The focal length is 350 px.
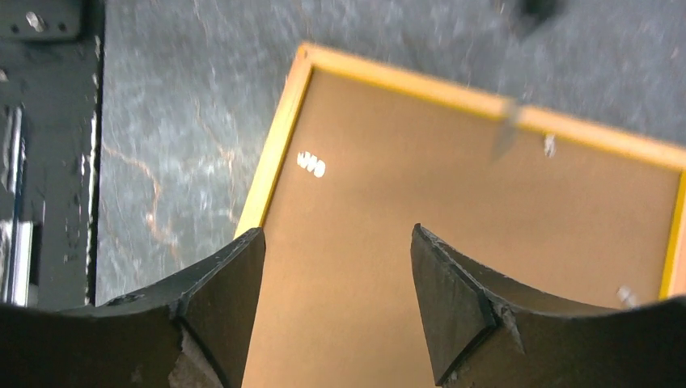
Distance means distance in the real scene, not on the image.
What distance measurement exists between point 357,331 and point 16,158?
315 millimetres

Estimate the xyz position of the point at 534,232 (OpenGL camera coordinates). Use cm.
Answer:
(15.2, -2.9, -27.5)

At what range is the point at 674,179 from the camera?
0.279 metres

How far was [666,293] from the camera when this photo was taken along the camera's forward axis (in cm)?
26.4

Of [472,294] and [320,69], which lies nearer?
[472,294]

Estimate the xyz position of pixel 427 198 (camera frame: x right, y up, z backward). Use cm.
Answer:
(6.9, -0.3, -27.8)

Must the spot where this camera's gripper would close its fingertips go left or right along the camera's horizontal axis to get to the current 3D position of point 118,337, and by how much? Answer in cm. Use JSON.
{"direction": "left", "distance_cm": 3.1}

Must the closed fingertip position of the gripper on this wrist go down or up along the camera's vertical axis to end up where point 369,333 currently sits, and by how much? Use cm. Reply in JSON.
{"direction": "down", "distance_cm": 8.8}

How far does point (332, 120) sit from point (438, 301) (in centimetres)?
20.8

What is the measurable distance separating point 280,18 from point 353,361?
0.293m

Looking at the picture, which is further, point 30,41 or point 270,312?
point 30,41

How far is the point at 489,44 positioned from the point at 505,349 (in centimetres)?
30.6

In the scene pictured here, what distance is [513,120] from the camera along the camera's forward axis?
0.941 ft

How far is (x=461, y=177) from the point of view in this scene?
0.921 ft

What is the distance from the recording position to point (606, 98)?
298 millimetres

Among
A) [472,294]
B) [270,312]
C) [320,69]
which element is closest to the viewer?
[472,294]

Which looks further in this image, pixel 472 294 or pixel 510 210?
pixel 510 210

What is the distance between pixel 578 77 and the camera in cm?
30.0

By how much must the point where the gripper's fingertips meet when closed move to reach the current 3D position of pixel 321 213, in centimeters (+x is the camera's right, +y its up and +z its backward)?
(-1.4, 0.2, -12.8)

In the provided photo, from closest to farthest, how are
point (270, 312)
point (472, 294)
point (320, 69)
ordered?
point (472, 294), point (270, 312), point (320, 69)

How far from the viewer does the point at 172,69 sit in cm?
30.4

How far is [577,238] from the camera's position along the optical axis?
274mm

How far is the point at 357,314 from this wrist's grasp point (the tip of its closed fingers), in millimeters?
139

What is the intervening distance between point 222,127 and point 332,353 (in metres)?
0.204

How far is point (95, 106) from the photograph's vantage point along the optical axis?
299 millimetres

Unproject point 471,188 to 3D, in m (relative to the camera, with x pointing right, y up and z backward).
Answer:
(0.104, 0.005, -0.279)

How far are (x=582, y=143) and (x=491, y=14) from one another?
0.136 m
